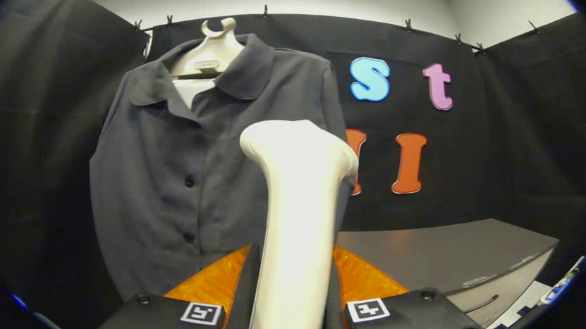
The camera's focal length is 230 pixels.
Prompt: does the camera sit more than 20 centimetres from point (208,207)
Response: yes

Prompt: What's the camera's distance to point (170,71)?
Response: 36.2 centimetres

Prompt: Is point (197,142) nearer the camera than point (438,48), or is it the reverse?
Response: point (197,142)

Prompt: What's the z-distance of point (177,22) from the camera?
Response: 108.8 centimetres

